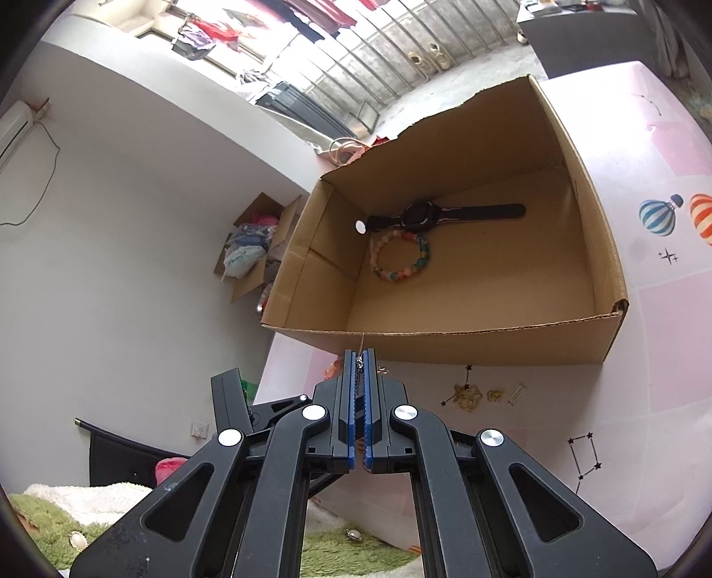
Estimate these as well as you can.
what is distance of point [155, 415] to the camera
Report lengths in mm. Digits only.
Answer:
916
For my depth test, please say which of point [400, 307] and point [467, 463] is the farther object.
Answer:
point [400, 307]
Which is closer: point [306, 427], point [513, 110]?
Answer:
point [306, 427]
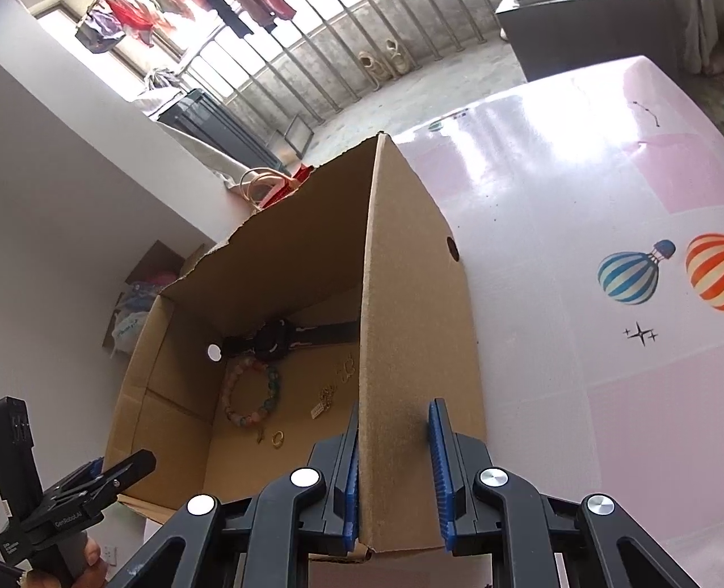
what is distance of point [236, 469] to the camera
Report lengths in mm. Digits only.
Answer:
276
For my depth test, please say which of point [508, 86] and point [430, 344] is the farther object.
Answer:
point [508, 86]
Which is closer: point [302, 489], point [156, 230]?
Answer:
point [302, 489]
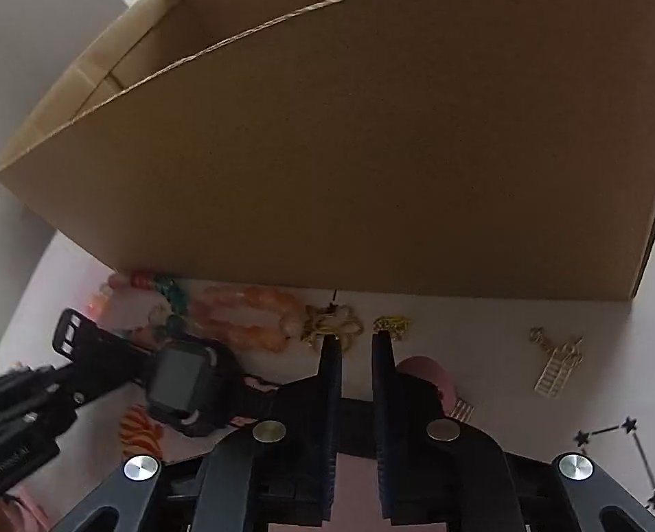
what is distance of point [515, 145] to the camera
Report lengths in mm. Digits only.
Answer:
80
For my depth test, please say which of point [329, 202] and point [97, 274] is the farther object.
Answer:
point [97, 274]
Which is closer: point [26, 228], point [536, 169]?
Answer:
point [536, 169]
